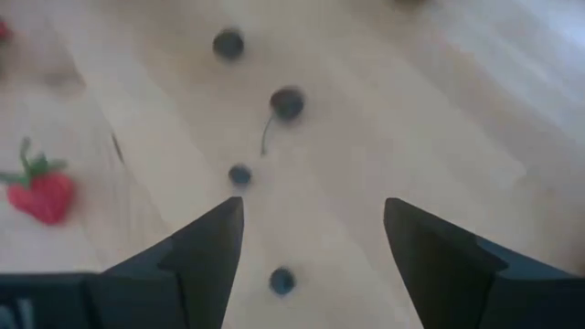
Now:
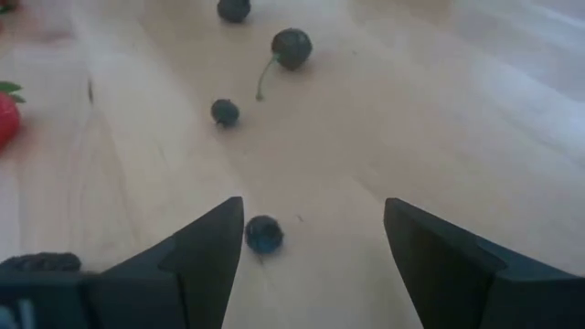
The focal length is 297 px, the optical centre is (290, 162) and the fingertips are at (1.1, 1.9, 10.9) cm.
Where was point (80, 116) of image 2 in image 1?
[116, 176]
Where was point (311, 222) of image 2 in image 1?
[322, 265]
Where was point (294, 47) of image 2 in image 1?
[290, 106]
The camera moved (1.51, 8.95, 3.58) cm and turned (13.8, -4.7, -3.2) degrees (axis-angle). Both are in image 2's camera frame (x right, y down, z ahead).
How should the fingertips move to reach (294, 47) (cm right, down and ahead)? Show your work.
Match in image 1: (290, 106)
Lens distortion: small
Without the rotation = (290, 106) rotated by (-13.8, 4.7, 3.2) degrees = (315, 179)
Shift in y = 179 − 47 = 132 px
Pixels from centre = 179 − 162 = 17 px
Depth = (focal length × move down − pixels from centre × move ahead) / shift = (297 × 8.95 − 17 × 3.58) / 132 = (2658.15 − 60.86) / 132 = 2597.29 / 132 = 19.7 cm
Right of the camera = (x − centre x) × depth / focal length = (294 − 290) × 19.7 / 297 = 0.3 cm
Down from the camera = (y − centre y) × depth / focal length = (47 − 162) × 19.7 / 297 = -7.6 cm
Offset = (right, down, depth) − fingertips = (0.3, -7.6, 19.7) − (1.1, 1.9, 10.9) = (-0.8, -9.5, 8.8) cm
Between the fingers? no
